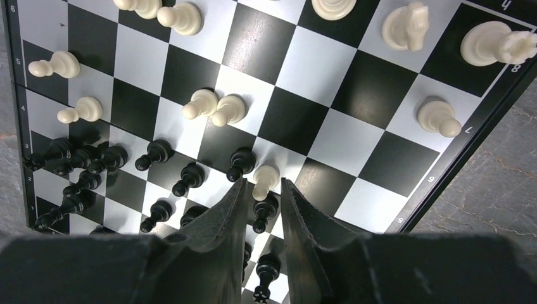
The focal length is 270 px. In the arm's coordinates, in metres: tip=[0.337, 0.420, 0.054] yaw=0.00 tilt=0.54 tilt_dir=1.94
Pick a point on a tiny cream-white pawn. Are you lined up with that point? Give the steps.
Tiny cream-white pawn: at (265, 174)
Spot straight below the gripper: (267, 176)
Offset right in the picture: about -0.001 m
Offset up in the picture: about 0.000 m
Picture right, in the arm's axes = (cos(yaw), sin(yaw)) = (cos(0.00), sin(0.00)) = (1.000, 0.000)
Picture up, in the arm's axes = (-sin(yaw), cos(yaw)) = (0.000, 1.000)
Move = offset right * picture right + offset up * picture up = -0.001 * (1.000, 0.000) + 0.000 * (0.000, 1.000) = (-0.001, 0.000) m
New position = tip + move = (0.337, 0.420) + (-0.001, 0.000) = (0.336, 0.420) m
Distance to move = sqrt((-0.001)^2 + 0.000^2) = 0.001 m
Lined up (within 0.02 m)? 0.001 < 0.02, so yes
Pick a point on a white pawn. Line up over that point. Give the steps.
White pawn: at (62, 64)
Spot straight below the gripper: (267, 176)
Offset right in the picture: about -0.123 m
Offset up in the picture: about 0.061 m
Picture right, in the arm's axes = (cos(yaw), sin(yaw)) = (cos(0.00), sin(0.00)) = (1.000, 0.000)
Picture up, in the arm's axes = (-sin(yaw), cos(yaw)) = (0.000, 1.000)
Move = offset right * picture right + offset up * picture up = -0.123 * (1.000, 0.000) + 0.061 * (0.000, 1.000) = (-0.123, 0.061) m
New position = tip + move = (0.337, 0.420) + (-0.123, 0.061) = (0.214, 0.481) m
Distance to move = sqrt((-0.123)^2 + 0.061^2) = 0.137 m
Already lined up (within 0.02 m)? 0.137 >= 0.02, so no
